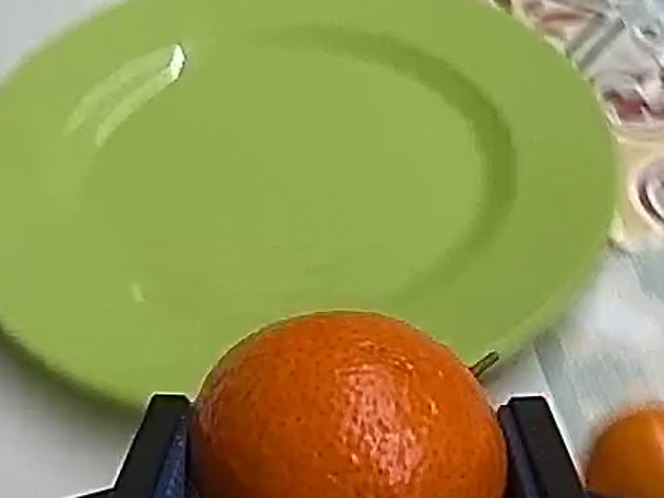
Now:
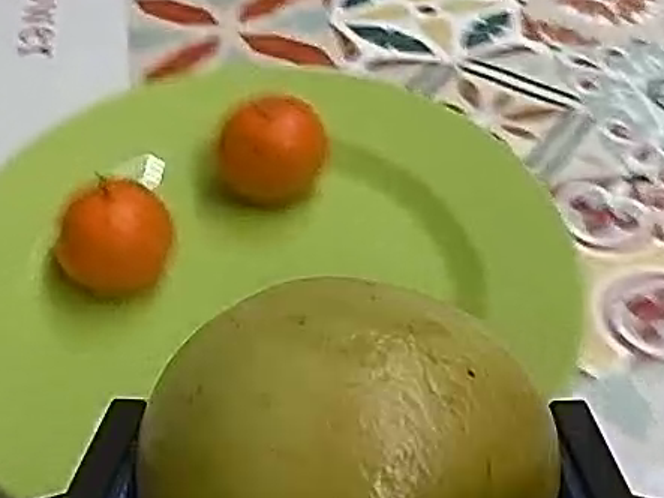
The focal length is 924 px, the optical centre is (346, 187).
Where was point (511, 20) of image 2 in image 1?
out of view
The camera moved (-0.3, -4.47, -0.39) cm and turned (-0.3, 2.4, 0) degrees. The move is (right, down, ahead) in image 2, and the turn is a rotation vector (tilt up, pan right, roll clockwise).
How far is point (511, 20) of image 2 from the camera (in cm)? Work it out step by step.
Match in image 1: out of view, so can't triangulate
Depth by eye ≈ 45.5 cm
